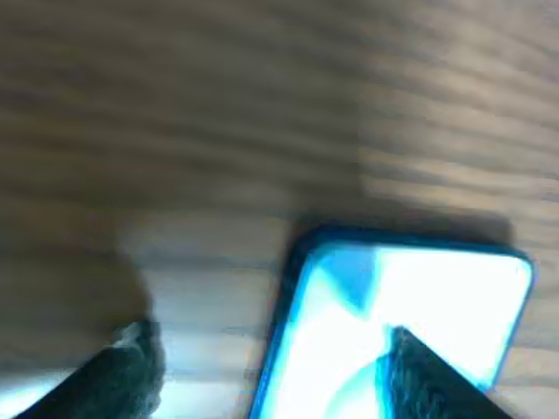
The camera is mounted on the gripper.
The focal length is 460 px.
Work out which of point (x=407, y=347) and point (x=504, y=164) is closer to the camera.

point (x=407, y=347)

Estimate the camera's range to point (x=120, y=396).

0.082 metres

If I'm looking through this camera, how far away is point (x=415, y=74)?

0.104 metres

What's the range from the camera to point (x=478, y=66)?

0.111 metres

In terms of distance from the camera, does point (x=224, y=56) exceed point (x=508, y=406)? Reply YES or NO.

NO

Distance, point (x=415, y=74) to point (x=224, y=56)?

0.045 metres

